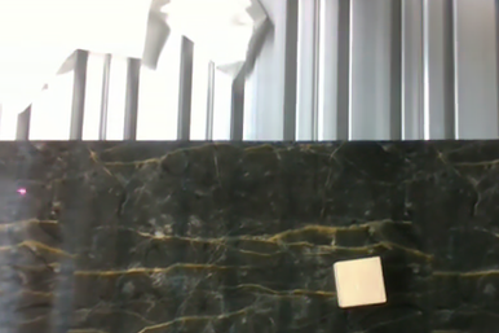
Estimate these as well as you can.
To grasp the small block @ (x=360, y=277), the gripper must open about 1.3in.
